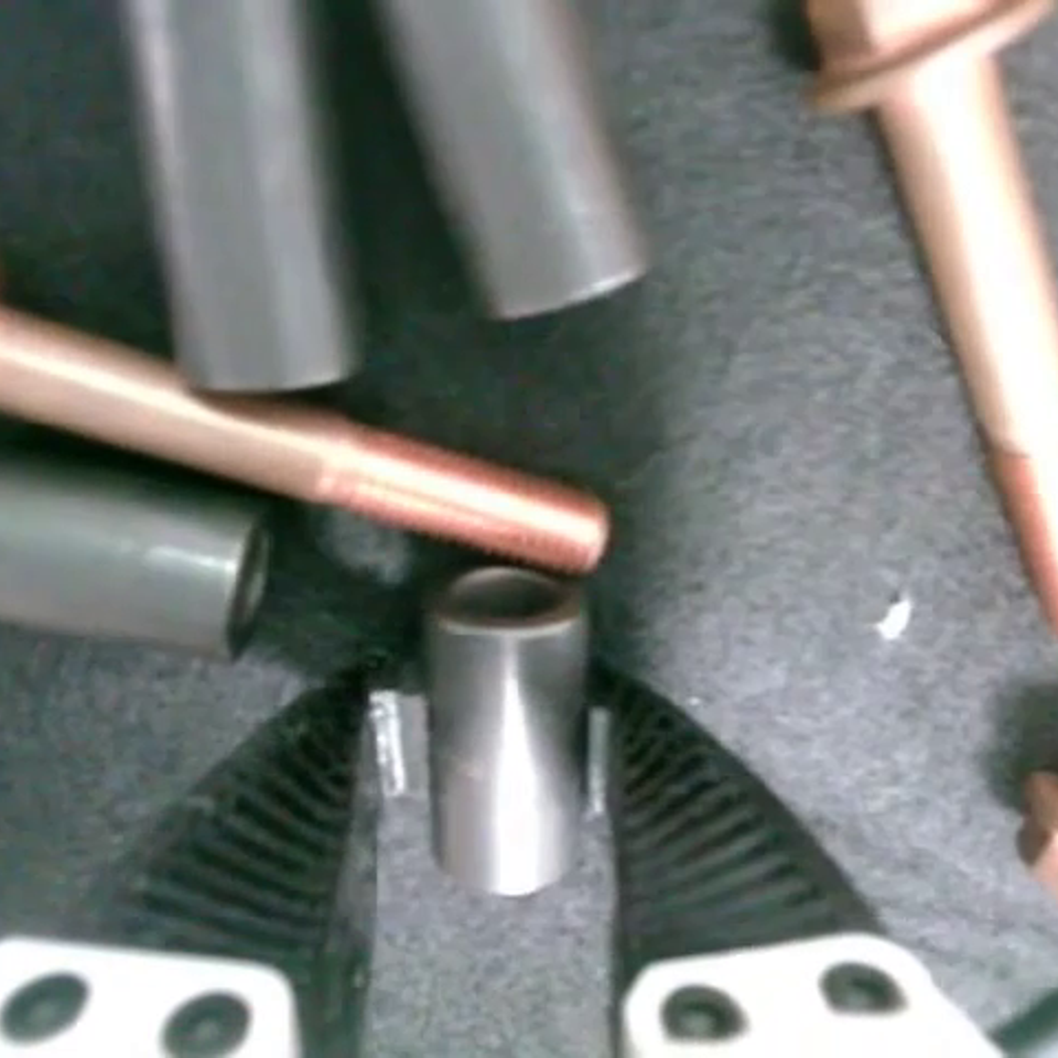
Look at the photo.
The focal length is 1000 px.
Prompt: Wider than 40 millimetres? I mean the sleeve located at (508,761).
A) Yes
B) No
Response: B)

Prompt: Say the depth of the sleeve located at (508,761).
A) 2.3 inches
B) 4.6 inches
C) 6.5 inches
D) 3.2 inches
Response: B)

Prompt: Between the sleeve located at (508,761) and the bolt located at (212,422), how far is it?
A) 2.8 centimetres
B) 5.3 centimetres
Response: B)

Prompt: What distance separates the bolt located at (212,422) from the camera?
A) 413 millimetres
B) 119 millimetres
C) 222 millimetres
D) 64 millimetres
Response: B)

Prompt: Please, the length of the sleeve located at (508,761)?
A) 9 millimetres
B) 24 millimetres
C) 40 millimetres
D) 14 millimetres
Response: C)

